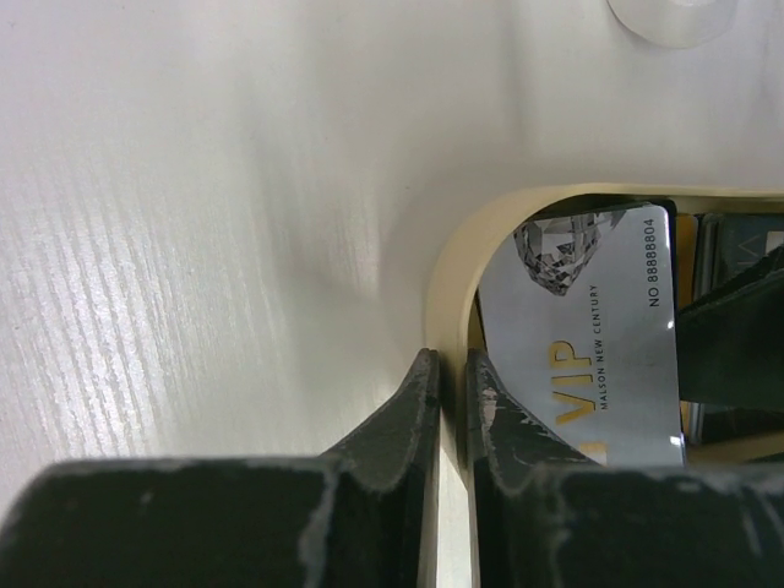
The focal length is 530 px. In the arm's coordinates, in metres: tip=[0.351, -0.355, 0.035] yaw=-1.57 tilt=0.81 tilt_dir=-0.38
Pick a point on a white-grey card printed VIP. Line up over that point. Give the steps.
White-grey card printed VIP: at (577, 278)
Spot straight below the gripper: (429, 344)
Gap right in the picture ≈ 0.032 m
Gap up in the picture ≈ 0.023 m
Picture right, in the arm's axes = (cos(yaw), sin(yaw)) = (cos(-1.57), sin(-1.57)) = (0.001, -1.000)
Picture up, in the arm's axes = (-sin(yaw), cos(yaw)) = (1.000, 0.001)
Move = gap right × picture right + gap up × picture up = 0.032 × (0.001, -1.000) + 0.023 × (1.000, 0.001) = (0.023, -0.032) m
New position = tip + move = (0.351, -0.355) + (0.023, -0.032) = (0.374, -0.387) m
Distance to move = √(0.023² + (-0.032)²) = 0.039 m
Lined up before the move (within 0.02 m)? 0.039 ≥ 0.02, so no
